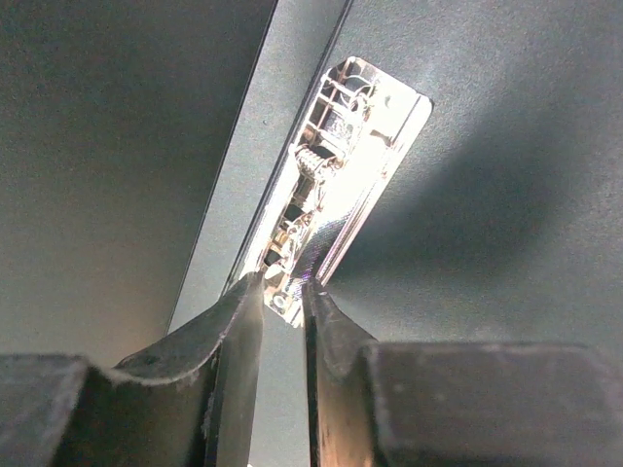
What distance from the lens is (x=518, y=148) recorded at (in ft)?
0.351

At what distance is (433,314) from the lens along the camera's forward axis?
0.137 meters

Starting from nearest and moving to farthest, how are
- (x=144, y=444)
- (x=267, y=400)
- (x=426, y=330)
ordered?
(x=144, y=444)
(x=426, y=330)
(x=267, y=400)

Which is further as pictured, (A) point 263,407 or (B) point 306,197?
(A) point 263,407

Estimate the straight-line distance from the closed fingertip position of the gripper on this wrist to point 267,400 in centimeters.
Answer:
7.4

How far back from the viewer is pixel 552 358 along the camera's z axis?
1.37 inches

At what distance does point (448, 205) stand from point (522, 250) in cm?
2.3

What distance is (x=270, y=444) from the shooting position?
203mm

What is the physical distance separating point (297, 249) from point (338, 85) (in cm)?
5.8

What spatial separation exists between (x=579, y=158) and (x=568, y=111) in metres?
0.012

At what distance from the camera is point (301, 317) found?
6.35 inches

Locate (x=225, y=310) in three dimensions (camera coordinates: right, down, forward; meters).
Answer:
(-0.021, 0.019, 0.103)

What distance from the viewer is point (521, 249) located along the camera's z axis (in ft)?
0.383

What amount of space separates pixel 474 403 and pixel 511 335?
108 mm

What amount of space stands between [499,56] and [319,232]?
0.073 m

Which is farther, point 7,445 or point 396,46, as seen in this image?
point 396,46

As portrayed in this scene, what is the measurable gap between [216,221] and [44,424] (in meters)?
0.140

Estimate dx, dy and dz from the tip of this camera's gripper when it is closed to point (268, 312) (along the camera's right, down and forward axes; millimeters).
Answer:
(-6, 15, 17)

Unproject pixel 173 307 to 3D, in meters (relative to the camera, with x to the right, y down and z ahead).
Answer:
(-0.068, 0.037, 0.204)

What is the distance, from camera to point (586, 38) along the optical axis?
94mm

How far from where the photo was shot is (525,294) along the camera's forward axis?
121 millimetres

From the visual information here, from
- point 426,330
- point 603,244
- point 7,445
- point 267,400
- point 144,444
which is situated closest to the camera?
point 7,445

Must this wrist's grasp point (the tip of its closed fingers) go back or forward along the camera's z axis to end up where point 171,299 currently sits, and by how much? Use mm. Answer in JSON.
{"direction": "forward", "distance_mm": 51}

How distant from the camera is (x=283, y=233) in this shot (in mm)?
151

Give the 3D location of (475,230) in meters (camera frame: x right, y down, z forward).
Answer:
(0.046, -0.001, 0.120)

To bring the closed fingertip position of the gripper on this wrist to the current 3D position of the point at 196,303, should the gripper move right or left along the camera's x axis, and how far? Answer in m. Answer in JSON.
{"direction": "left", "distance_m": 0.043}

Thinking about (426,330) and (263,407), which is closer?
(426,330)
